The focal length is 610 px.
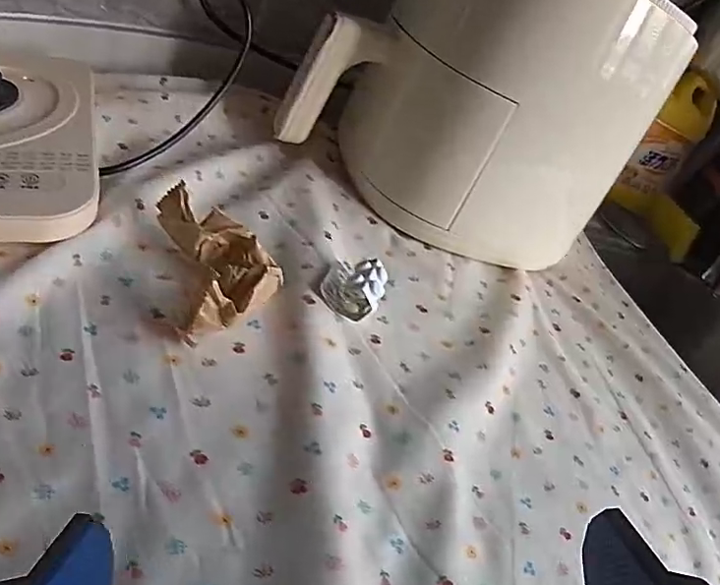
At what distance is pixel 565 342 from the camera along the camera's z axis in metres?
0.45

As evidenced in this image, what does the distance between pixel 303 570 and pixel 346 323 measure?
162 millimetres

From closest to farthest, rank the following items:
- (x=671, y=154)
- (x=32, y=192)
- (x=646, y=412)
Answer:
(x=32, y=192) → (x=646, y=412) → (x=671, y=154)

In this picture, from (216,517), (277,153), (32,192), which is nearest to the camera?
(216,517)

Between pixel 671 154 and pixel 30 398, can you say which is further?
pixel 671 154

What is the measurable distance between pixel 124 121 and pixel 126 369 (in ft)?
0.78

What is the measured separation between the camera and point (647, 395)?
1.417 ft

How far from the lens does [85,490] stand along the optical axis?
213 mm

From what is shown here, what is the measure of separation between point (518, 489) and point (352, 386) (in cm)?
10.7

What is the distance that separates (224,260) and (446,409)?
148 millimetres

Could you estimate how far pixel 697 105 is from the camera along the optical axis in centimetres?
68.7

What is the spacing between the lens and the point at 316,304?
0.35m

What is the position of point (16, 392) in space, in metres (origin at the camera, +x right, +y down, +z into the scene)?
(-0.150, 0.041, 0.231)

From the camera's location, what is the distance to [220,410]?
0.899 ft

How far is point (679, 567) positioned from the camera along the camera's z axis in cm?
30.5

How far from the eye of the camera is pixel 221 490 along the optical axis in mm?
241

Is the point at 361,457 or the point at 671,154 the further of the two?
the point at 671,154

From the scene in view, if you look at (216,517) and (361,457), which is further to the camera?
(361,457)

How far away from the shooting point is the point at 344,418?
29.4 cm

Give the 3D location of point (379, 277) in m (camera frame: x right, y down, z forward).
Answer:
(0.012, -0.009, 0.367)

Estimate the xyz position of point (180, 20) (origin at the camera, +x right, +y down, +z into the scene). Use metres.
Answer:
(-0.159, -0.250, 0.494)

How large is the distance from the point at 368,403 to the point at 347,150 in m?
0.24

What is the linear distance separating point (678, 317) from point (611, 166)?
16.06 inches
